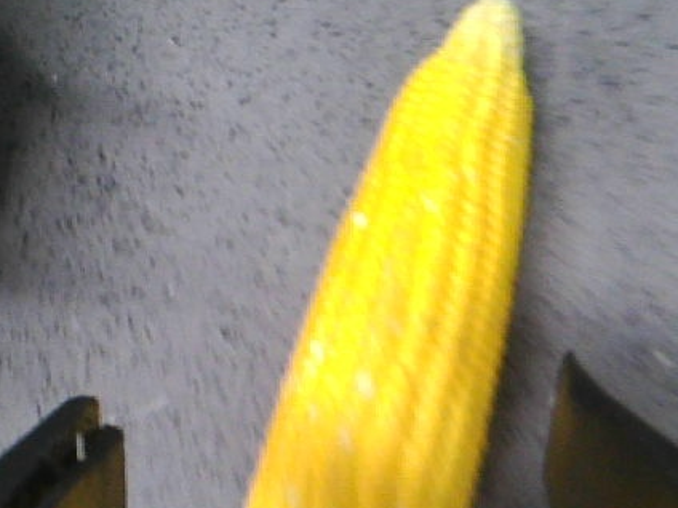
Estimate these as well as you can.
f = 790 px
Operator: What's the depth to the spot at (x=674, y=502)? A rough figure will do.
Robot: 8 centimeters
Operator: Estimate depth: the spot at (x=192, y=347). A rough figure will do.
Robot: 24 centimeters
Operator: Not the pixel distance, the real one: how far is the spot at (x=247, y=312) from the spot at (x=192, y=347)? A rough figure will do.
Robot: 2 centimeters
